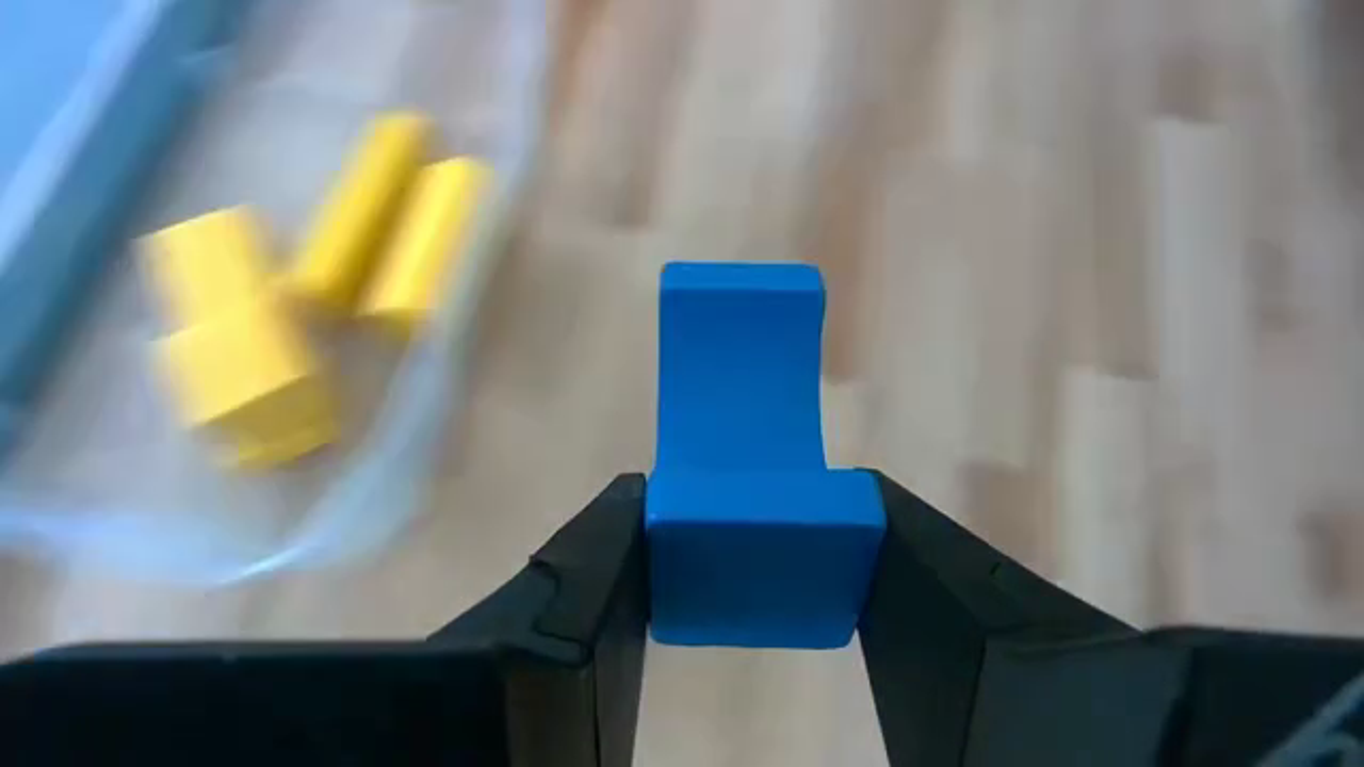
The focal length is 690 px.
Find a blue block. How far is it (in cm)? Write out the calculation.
Pixel: (742, 405)
Edge pixels: (765, 263), (765, 646)
Size in the image = 646 − 263 = 383 px
Actual size ≈ 5.4 cm
Depth = focal length × actual size ÷ size in the image = 690 × 5.4 ÷ 383 = 9.7 cm
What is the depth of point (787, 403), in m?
0.095
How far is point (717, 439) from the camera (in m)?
0.094
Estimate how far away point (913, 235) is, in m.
0.293
